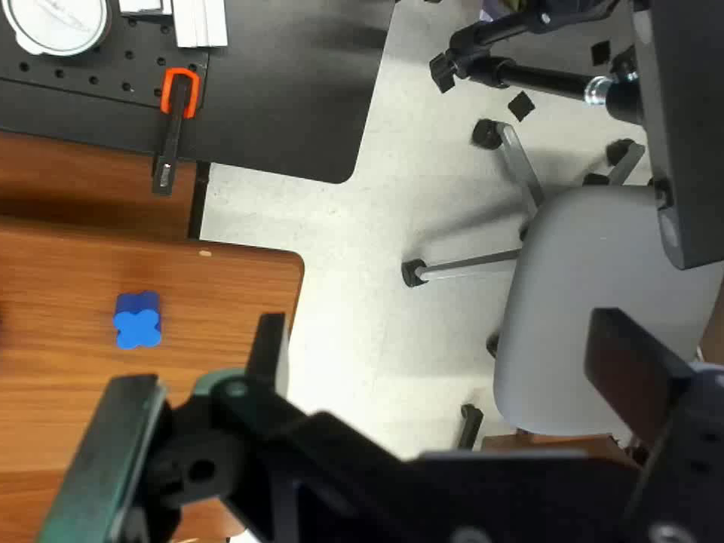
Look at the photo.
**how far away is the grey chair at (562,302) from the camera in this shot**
around 94.8 centimetres

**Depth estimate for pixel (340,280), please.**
around 133.4 centimetres

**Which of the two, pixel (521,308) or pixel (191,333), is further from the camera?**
pixel (521,308)

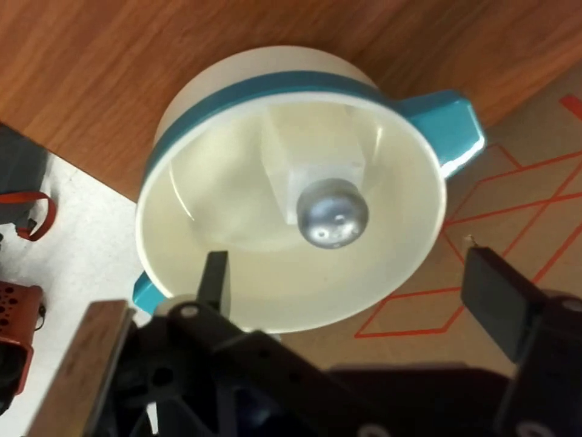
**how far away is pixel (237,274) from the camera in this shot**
around 23.2 centimetres

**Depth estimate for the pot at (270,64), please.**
around 16.3 centimetres

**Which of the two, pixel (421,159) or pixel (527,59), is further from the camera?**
pixel (527,59)

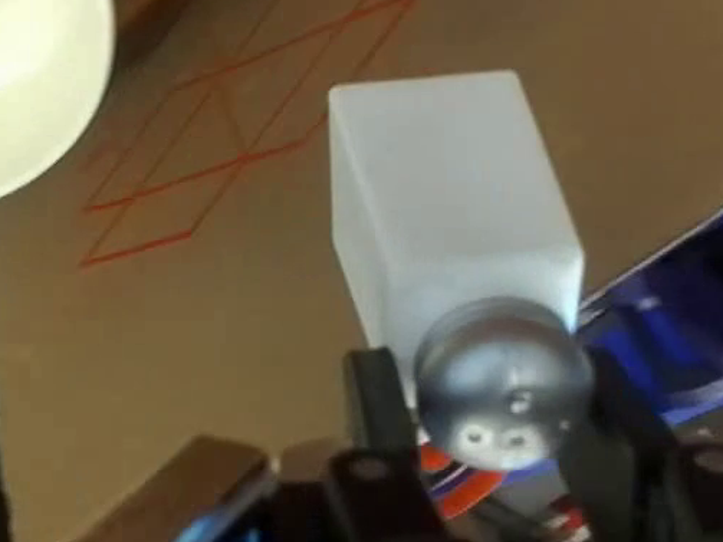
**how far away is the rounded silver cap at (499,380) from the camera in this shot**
around 14.8 centimetres

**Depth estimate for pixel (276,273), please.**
around 31.5 centimetres

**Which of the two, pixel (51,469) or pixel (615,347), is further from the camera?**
pixel (615,347)

